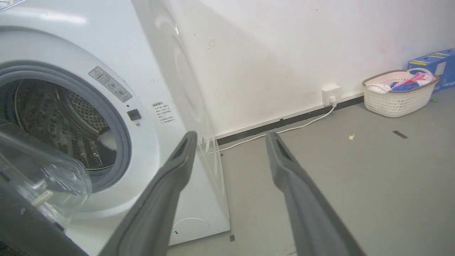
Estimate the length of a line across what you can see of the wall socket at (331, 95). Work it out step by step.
Physical size ~ 10.4 cm
Endpoints: (321, 95), (340, 95)
Size in the image = 340 - 321 = 19 px
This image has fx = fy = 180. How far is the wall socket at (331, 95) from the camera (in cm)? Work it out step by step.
Depth = focal length * physical size / size in the image = 180 * 10.4 / 19 = 98.5 cm
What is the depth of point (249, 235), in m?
0.562
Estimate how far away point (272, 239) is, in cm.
53.4
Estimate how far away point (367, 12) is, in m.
0.808
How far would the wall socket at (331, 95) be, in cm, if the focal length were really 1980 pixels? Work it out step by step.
Depth = focal length * physical size / size in the image = 1980 * 10.4 / 19 = 1083.8 cm
